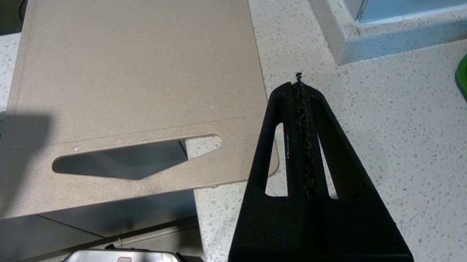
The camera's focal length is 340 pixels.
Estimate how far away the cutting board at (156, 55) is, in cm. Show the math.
Physical size ≈ 25.0 cm
Opposite edges: (13, 76), (255, 41)
Apparent size = √((255 − 13)² + (76 − 41)²) = 245 px
Depth = focal length × physical size ÷ apparent size = 340 × 25.0 ÷ 245 = 34.7 cm
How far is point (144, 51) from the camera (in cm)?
35.6
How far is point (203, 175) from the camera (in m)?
0.293
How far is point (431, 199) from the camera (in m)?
0.286
